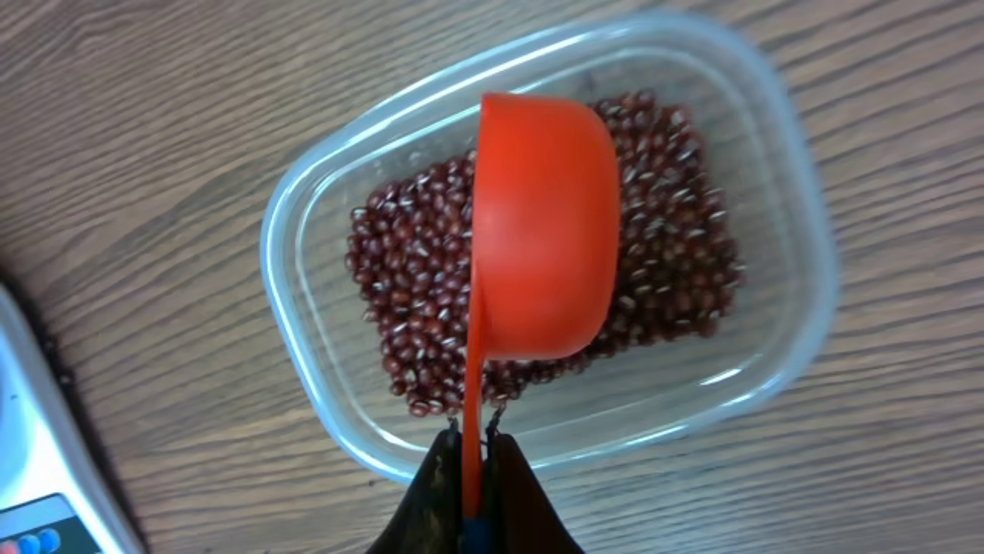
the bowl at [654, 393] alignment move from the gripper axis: Right by 7.2 centimetres, down by 6.7 centimetres
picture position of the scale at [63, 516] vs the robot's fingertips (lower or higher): Lower
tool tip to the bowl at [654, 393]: 14.4 centimetres
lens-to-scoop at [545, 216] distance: 9.2 centimetres
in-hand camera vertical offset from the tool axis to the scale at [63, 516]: Down by 15.0 centimetres
